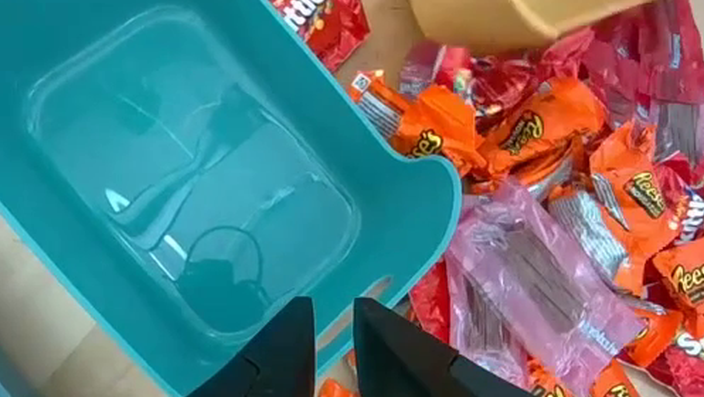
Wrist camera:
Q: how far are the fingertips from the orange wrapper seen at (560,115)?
0.220 meters

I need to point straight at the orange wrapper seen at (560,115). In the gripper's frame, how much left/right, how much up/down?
0.137 meters to the right and 0.033 meters up

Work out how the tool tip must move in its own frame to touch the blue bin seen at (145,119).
0.093 meters to the left, 0.032 meters up and 0.156 meters forward

